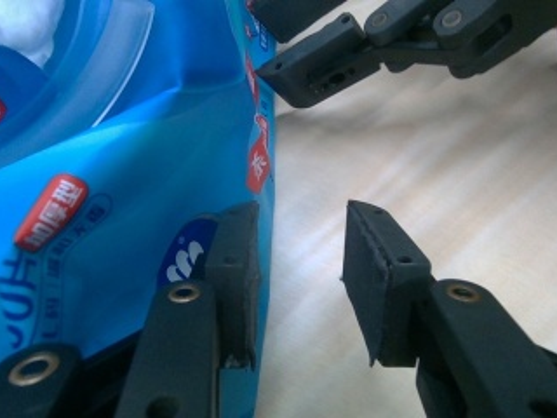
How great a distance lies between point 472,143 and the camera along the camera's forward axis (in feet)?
0.513

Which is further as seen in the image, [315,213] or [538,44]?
[538,44]

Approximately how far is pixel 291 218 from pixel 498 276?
7.3 cm

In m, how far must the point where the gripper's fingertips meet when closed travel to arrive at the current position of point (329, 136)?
0.057

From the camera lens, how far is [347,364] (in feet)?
0.378

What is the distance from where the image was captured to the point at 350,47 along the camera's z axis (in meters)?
0.128

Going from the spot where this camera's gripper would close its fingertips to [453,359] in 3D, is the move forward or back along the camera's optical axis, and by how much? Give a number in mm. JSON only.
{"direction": "back", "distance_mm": 53}

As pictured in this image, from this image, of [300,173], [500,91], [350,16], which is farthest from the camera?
[500,91]

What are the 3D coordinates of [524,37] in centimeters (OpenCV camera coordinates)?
(6.6, -4.6, 10.2)

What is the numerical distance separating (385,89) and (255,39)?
0.200ft

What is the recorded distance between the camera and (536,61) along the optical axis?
0.181 meters

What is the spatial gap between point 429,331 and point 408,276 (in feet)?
0.035

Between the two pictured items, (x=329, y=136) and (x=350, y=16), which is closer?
(x=350, y=16)

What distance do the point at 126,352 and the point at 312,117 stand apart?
0.120m

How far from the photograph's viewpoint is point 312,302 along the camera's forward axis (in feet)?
0.405

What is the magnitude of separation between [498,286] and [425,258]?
0.072 meters

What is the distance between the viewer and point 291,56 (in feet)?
0.436

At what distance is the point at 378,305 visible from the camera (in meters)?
0.079

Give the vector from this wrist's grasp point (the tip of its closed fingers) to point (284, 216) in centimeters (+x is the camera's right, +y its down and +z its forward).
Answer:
(-0.4, -0.4, 2.4)

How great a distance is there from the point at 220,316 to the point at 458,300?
4.4 cm

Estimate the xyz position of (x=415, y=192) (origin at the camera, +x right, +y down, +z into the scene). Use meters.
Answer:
(0.051, -0.006, 0.144)

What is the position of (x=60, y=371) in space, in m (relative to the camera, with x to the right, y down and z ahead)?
(-0.031, 0.023, 0.053)

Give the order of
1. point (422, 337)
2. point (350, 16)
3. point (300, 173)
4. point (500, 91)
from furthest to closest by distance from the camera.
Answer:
point (500, 91) → point (300, 173) → point (350, 16) → point (422, 337)

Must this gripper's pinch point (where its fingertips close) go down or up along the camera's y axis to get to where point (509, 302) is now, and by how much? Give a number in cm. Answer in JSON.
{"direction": "down", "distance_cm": 2.4}

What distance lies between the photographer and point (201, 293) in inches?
2.69

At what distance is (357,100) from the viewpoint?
0.164 metres
